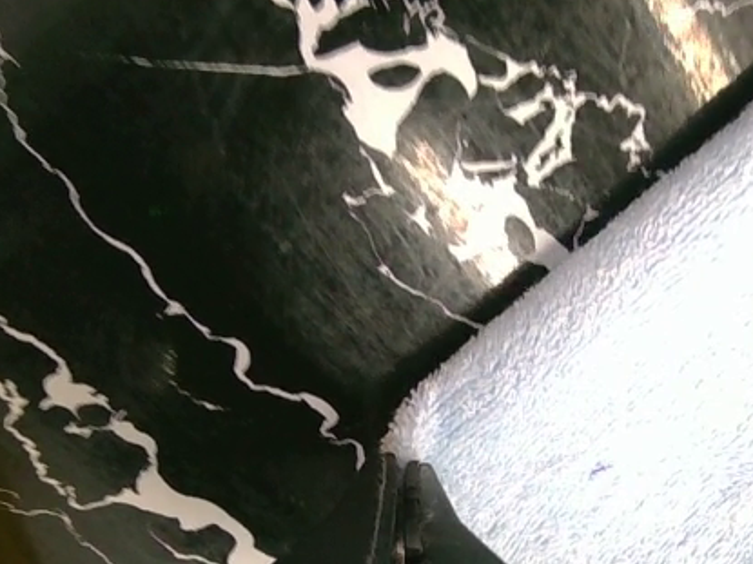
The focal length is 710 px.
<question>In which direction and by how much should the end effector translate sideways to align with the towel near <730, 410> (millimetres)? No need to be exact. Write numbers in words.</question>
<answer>Right: eighty-three millimetres</answer>
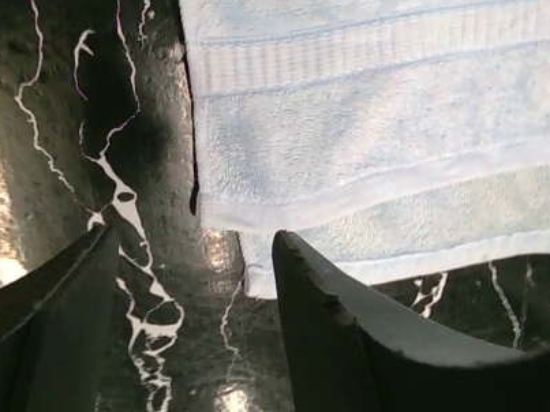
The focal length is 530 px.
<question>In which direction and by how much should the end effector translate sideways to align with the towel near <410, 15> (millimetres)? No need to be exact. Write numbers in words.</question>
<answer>Right: ninety-three millimetres</answer>
